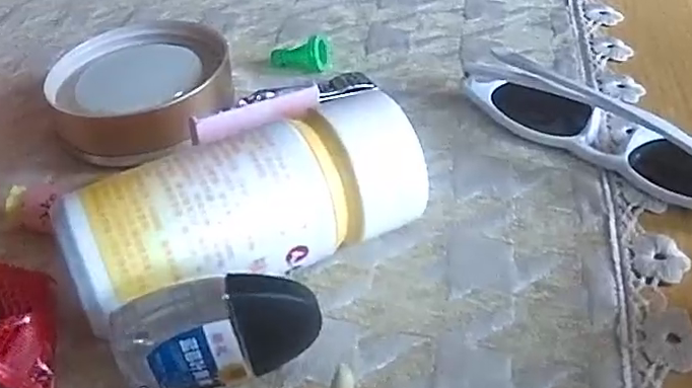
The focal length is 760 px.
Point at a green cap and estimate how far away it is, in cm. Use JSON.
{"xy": [301, 57], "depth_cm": 31.8}
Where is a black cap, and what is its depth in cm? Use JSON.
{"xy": [275, 324], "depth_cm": 18.8}
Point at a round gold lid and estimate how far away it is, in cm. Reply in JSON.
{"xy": [139, 92], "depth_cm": 28.4}
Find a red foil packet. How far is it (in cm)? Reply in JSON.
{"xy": [7, 323], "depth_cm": 19.9}
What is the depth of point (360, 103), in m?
0.22
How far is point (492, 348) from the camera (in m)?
0.21
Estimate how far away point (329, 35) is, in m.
0.35
